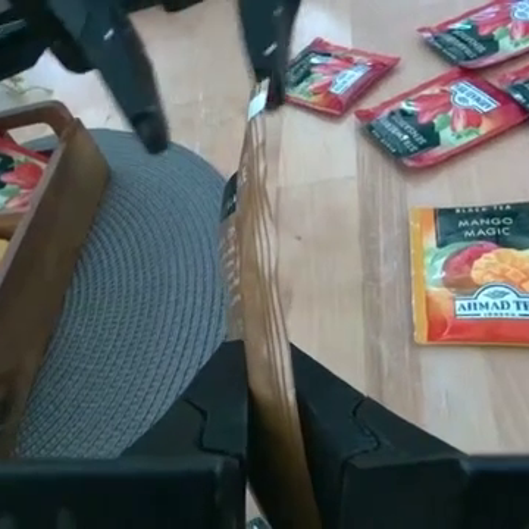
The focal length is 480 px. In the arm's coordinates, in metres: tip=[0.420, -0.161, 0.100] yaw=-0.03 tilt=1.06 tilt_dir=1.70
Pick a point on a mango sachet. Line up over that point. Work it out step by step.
Mango sachet: pixel (504, 275)
Going straight down, the gripper lands at: (303, 478)
Error right in the picture ~ 0.097 m
Error up in the picture ~ 0.073 m
Picture right, in the arm's axes = (cos(yaw), sin(yaw)) = (cos(-0.03), sin(-0.03)) = (1.000, -0.030)
Picture up, in the arm's axes = (-sin(yaw), cos(yaw)) = (0.030, 1.000)
Move = error right * picture right + error up * picture up = 0.097 * (1.000, -0.030) + 0.073 * (0.030, 1.000) = (0.099, 0.070) m
Target = tip + move = (0.420, -0.161) + (0.099, 0.070) = (0.519, -0.091) m
Length of the move = sqrt(0.099**2 + 0.070**2) = 0.121 m
Lined up to begin with (within 0.02 m)? 0.121 >= 0.02, so no
